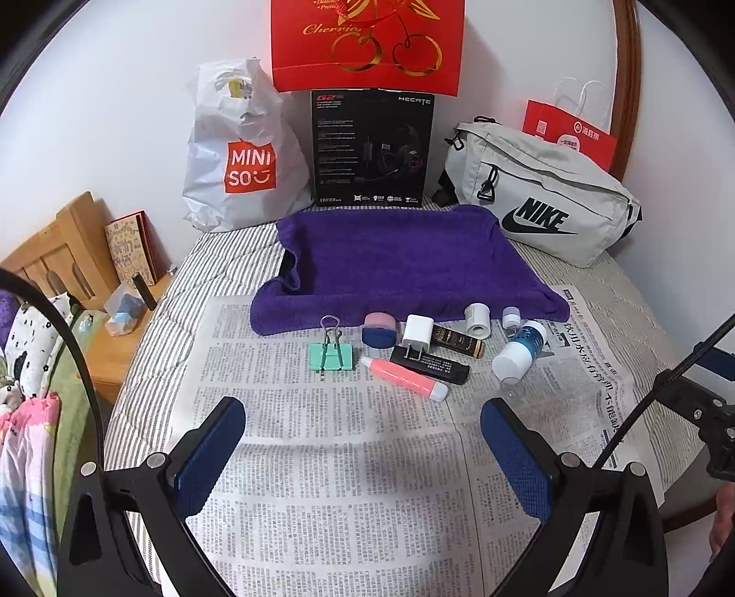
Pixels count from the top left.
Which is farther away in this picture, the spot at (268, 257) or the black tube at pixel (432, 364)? the spot at (268, 257)
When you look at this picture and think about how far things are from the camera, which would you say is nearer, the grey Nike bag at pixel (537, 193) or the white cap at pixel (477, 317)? the white cap
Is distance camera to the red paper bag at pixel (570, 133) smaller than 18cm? no
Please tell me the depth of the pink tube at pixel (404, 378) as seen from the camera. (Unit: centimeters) about 25.8cm
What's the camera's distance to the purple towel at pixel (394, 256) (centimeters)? about 39.8cm
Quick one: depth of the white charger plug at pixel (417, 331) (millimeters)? about 271mm
